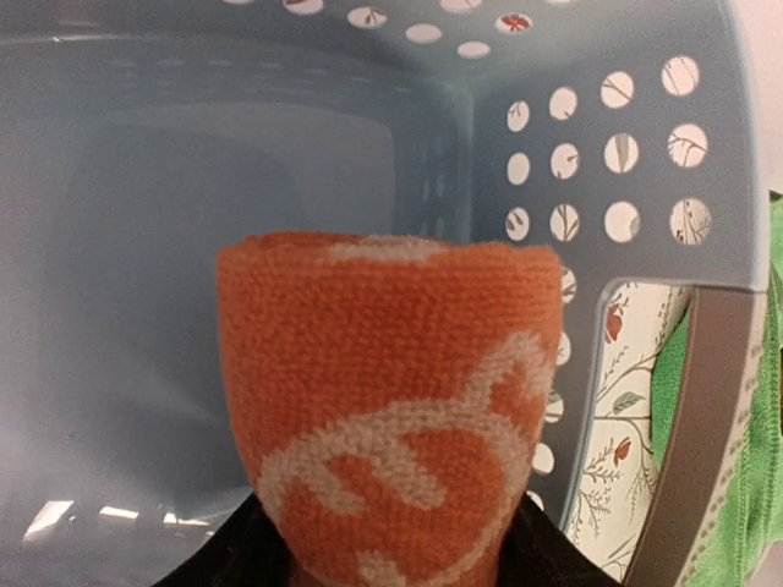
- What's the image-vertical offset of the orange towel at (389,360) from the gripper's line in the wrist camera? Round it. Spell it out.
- Up two inches
